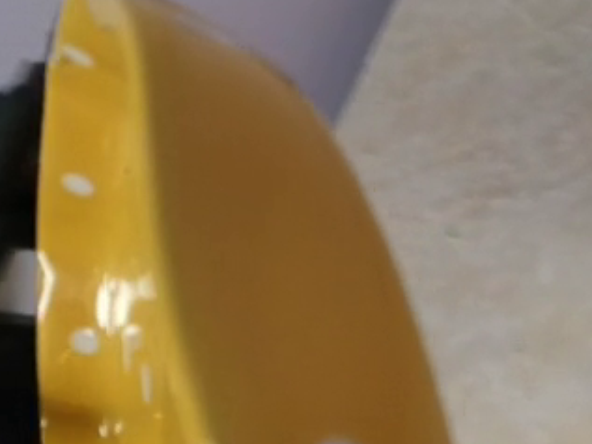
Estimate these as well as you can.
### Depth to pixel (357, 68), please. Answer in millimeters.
835

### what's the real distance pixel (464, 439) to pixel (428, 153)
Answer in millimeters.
218

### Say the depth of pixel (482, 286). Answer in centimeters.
55.2

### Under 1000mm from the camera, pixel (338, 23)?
yes

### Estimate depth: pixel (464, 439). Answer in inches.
20.2

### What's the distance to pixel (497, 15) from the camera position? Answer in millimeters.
654

